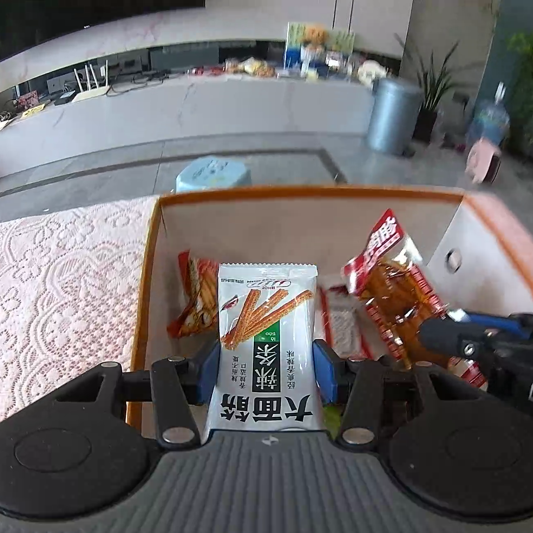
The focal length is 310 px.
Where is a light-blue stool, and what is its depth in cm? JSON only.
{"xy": [207, 173], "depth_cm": 92.0}
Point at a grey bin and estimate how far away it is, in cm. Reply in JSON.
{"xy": [399, 101], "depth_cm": 121.2}
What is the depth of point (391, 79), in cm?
120.6
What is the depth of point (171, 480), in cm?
4.6
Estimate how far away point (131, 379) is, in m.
0.09
